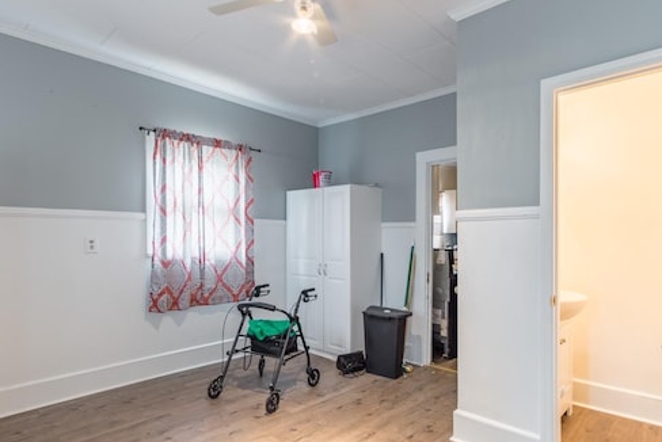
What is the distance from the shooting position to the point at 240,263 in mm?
4113

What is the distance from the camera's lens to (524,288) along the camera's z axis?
2.13m

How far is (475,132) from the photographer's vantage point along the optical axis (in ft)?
7.97

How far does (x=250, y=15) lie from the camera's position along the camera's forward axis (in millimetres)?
2694

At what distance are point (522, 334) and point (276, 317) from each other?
2942 mm

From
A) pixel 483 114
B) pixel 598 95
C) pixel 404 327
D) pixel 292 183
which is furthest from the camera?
pixel 292 183

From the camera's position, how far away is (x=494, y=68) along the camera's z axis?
2.36 m

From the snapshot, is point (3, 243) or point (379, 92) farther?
point (379, 92)

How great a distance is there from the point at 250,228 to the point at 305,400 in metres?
1.87

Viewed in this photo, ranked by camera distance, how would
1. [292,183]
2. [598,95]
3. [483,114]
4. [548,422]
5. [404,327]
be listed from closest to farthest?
[548,422]
[483,114]
[598,95]
[404,327]
[292,183]

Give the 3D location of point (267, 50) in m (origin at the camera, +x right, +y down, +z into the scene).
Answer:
(-0.47, -1.29, 3.17)

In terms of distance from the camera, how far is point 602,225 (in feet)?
9.28

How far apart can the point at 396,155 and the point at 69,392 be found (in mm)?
3535

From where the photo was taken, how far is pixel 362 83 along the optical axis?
3.75m

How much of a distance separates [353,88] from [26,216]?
2816 mm

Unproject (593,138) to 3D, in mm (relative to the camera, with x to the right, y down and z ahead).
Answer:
(1976, -613, 2910)

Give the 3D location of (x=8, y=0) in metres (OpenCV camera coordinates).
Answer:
(-1.95, -1.34, 2.67)

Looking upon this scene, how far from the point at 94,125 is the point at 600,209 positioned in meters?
3.95

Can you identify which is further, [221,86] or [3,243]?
[221,86]

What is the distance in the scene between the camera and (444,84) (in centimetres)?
372

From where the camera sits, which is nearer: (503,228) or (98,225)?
(503,228)

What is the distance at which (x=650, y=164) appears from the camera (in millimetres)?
2636

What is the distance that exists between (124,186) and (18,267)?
3.09 ft
